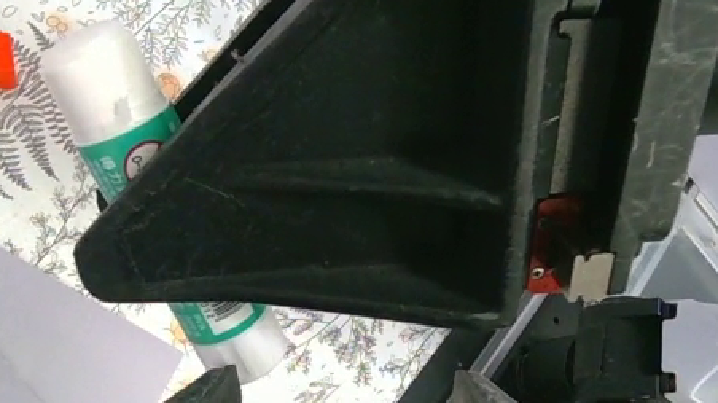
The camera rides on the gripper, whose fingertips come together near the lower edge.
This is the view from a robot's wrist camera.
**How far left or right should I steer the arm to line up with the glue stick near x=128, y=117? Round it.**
left by 4 cm

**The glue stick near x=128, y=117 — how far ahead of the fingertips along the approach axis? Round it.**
about 2 cm

